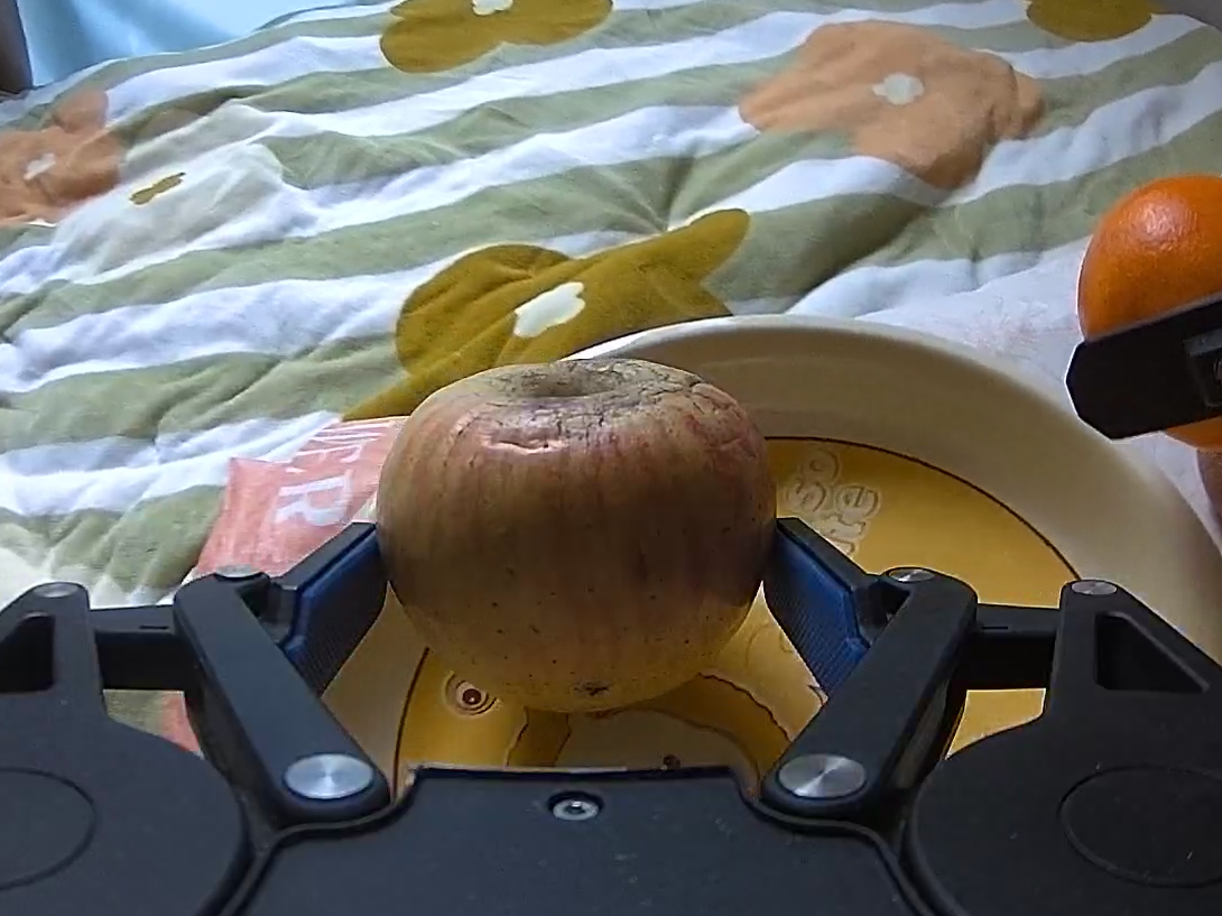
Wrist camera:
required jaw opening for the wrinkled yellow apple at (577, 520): 6.2 cm
